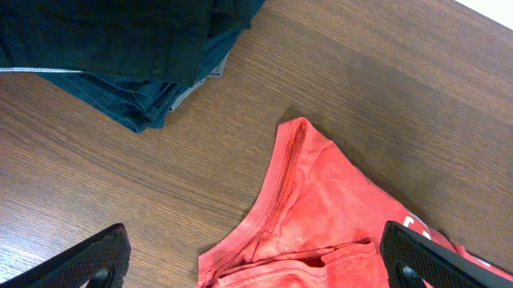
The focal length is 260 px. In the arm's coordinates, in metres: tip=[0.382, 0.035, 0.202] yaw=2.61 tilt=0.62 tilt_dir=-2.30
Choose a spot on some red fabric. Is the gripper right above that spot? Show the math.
Red fabric: pixel (303, 242)
Where the gripper would land: (230, 201)
Gap right in the picture ≈ 0.086 m
Gap up in the picture ≈ -0.047 m
Picture right, in the arm's axes = (cos(yaw), sin(yaw)) = (cos(2.61), sin(2.61)) = (-0.862, 0.507)
Picture up, in the arm's axes = (-sin(yaw), cos(yaw)) = (-0.507, -0.862)
Move = gap right × picture right + gap up × picture up = 0.086 × (-0.862, 0.507) + (-0.047) × (-0.507, -0.862) = (-0.050, 0.084) m
New position = tip + move = (0.382, 0.035) + (-0.050, 0.084) = (0.332, 0.119) m
Length of the move = √((-0.050)² + 0.084²) = 0.098 m
Lined up (within 0.02 m)? 0.098 ≥ 0.02, so no
